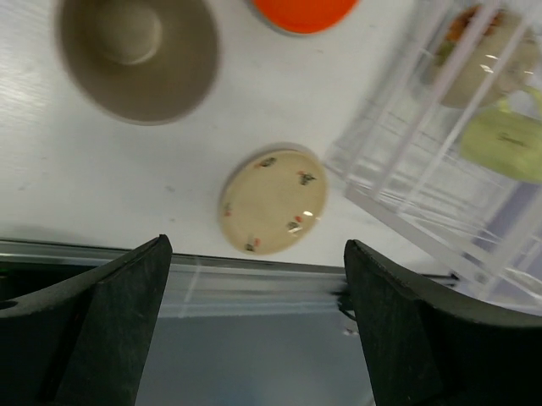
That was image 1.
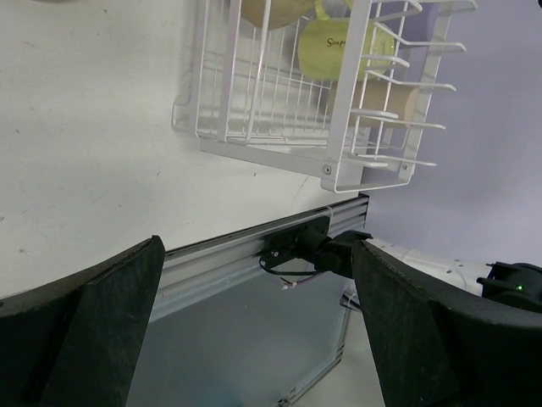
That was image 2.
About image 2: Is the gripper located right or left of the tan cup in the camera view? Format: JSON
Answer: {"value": "left"}
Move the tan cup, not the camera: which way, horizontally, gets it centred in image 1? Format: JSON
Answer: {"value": "right"}
